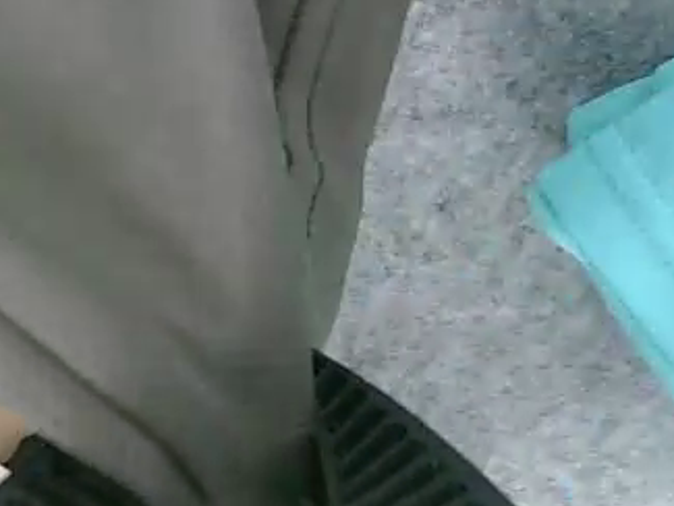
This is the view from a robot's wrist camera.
**I'd like the distance from the camera to point (388, 216).**
~0.219 metres

**I'd like the distance from the camera to point (494, 7).**
~0.199 metres

**I'd like the distance from the camera to point (558, 376).**
~0.241 metres

